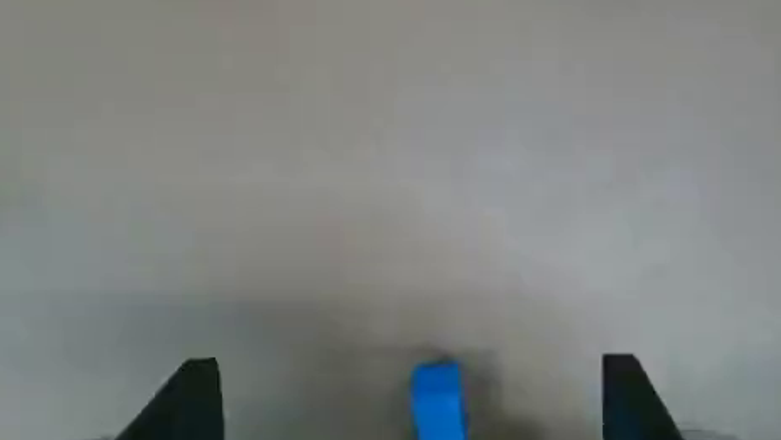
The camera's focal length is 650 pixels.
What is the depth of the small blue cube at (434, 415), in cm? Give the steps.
Real span ≈ 2.1 cm
Endpoints: (413, 417), (464, 413)
Span in the image = √((464 − 413)² + (417 − 413)²) = 51 px
Depth = focal length × real span ÷ span in the image = 650 × 2.1 ÷ 51 = 26.8 cm
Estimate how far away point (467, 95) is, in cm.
24.5
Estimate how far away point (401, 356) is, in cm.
28.5
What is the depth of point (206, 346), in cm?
28.1
